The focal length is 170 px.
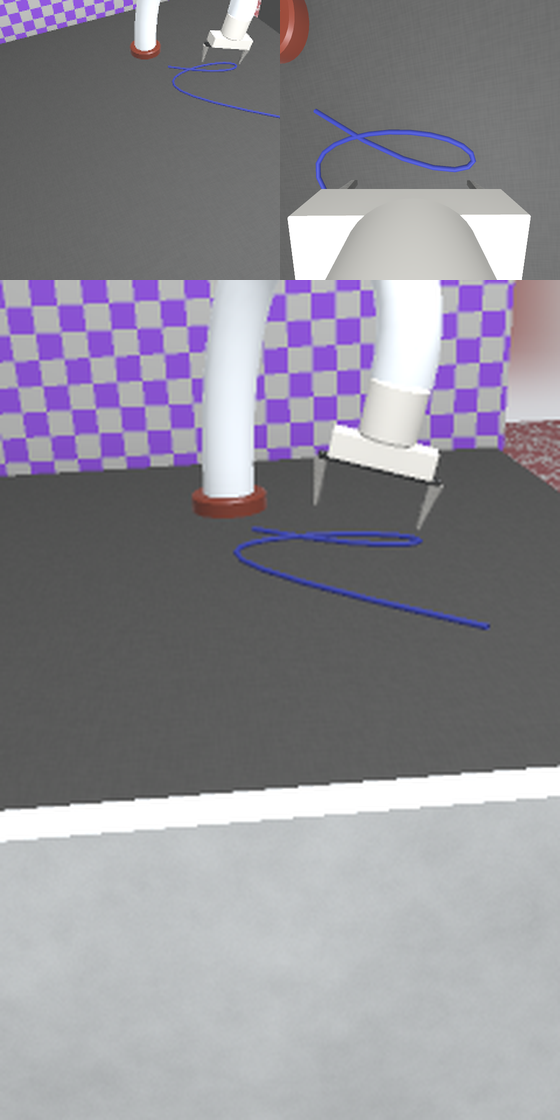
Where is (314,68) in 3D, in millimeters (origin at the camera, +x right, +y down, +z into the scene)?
(-120, -81, 189)

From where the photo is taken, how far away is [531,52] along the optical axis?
14.3 centimetres

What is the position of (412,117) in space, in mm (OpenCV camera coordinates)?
(-8, -24, 176)

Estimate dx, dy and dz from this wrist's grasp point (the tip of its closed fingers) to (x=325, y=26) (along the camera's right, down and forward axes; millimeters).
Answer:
(-94, -160, 24)

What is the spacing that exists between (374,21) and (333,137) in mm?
134

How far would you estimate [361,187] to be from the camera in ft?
0.68

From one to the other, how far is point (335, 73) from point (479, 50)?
0.15 metres

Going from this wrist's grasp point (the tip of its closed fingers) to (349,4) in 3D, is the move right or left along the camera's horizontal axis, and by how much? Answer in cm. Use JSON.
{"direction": "left", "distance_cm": 6.4}

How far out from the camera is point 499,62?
0.490ft

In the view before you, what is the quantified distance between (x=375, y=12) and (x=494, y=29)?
0.11 metres

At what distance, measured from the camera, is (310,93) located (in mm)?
196

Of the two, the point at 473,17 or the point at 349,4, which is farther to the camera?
the point at 349,4

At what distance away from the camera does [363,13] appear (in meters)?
0.17

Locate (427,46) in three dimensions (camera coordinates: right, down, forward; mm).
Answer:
(7, -89, 160)

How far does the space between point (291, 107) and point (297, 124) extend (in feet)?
0.07

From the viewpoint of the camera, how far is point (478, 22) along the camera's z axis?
5.78 inches

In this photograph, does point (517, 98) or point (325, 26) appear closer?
point (517, 98)

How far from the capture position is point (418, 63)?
16.4 centimetres

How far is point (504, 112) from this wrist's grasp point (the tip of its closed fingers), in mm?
108

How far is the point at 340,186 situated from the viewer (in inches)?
8.38

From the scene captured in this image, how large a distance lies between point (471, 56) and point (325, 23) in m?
0.16

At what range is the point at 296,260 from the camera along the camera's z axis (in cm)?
7.3

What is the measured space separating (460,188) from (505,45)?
0.14 m
